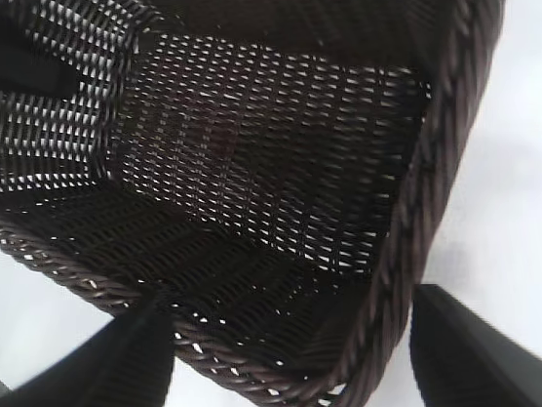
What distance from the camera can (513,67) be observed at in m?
0.331

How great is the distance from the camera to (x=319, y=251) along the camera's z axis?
320 mm

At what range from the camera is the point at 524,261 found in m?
0.298

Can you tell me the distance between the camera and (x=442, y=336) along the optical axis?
101 millimetres

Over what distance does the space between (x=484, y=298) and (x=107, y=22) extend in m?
0.328

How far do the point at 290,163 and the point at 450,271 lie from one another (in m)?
0.125

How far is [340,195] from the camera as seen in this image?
0.322 meters

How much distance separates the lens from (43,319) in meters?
0.487

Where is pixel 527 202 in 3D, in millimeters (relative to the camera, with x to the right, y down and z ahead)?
(157, -1, 306)

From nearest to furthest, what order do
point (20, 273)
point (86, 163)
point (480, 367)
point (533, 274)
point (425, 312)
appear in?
point (480, 367) < point (425, 312) < point (533, 274) < point (86, 163) < point (20, 273)

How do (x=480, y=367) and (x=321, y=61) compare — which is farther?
(x=321, y=61)

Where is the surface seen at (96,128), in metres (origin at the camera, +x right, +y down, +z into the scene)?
(-0.137, -0.059, 0.398)

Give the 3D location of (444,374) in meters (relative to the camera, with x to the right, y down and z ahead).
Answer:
(0.035, 0.034, 0.101)

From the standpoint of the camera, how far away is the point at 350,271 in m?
0.310

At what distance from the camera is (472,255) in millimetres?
313

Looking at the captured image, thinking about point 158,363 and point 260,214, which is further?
point 260,214

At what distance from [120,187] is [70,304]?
148mm

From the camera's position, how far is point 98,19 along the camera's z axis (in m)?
0.376

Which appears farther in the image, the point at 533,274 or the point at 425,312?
the point at 533,274

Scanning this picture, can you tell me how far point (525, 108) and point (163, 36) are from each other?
0.275m

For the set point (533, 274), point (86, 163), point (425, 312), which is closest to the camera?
point (425, 312)

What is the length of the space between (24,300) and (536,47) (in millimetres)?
496

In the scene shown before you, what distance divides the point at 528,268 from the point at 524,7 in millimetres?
178
